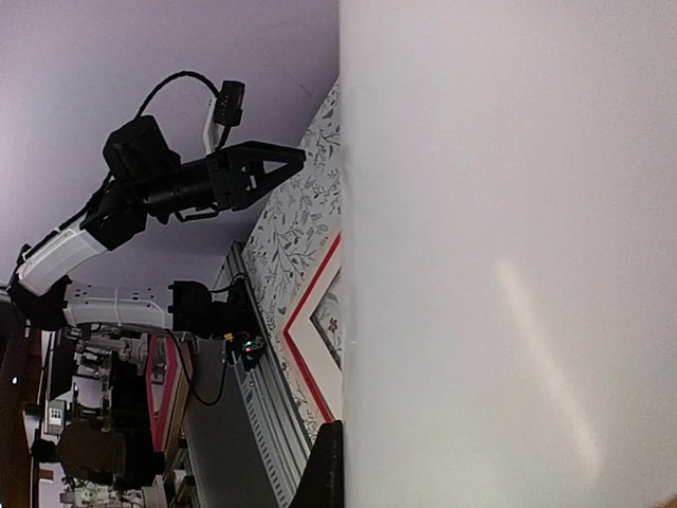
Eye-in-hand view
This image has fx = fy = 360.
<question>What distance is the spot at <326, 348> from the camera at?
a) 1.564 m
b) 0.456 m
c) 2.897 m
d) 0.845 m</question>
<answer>b</answer>
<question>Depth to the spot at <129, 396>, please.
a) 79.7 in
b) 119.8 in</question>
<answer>b</answer>
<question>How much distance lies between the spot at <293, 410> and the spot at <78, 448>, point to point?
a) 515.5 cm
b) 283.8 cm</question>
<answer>b</answer>
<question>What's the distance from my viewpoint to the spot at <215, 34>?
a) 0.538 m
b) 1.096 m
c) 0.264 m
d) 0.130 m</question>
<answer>a</answer>
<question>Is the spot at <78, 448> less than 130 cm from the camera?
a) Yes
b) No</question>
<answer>b</answer>
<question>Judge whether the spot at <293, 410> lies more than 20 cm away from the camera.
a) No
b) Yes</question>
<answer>b</answer>
